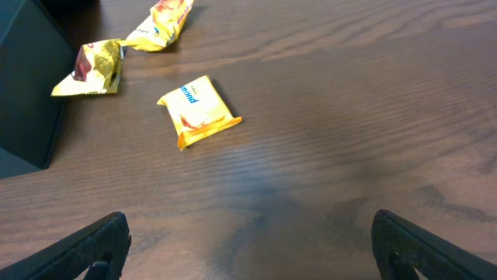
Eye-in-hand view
Left or right: which way does the yellow Le-mond packet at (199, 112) travel to reach the yellow snack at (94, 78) in this shot?
left
Quick one: down or up in the image to get the gripper clear of the yellow snack?
down
